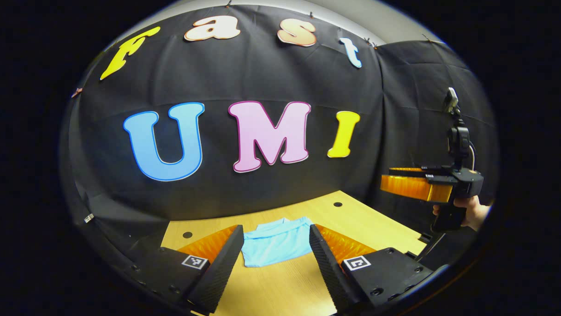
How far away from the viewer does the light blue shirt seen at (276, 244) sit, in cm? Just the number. 51.5
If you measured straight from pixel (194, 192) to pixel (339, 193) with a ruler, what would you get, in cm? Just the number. 87.4
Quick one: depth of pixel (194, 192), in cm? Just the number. 54.1
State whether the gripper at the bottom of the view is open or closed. The gripper is open.
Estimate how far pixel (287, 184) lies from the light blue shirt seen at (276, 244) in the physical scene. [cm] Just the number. 33.3
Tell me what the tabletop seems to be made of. It seems to be made of wood.
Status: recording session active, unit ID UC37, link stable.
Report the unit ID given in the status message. UC37
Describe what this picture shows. A fisheye view shows a gripper's two jaws over a table with a light blue cloth garment on it, a black backdrop with colourful letters reading "Fast UMI" behind, and another gripper device held by a hand at the right.
